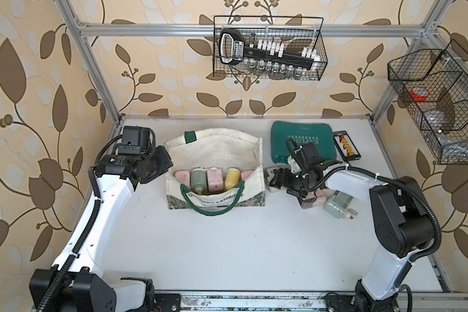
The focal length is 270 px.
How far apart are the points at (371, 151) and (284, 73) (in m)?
0.52
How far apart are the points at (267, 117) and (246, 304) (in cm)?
76.2
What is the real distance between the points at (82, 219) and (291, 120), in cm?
96.4
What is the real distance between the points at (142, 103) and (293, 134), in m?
0.67
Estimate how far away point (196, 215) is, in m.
0.83
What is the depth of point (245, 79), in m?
1.10
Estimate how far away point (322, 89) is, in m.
1.14
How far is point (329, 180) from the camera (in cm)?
68.2
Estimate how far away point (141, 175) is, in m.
0.57
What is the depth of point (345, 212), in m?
0.89
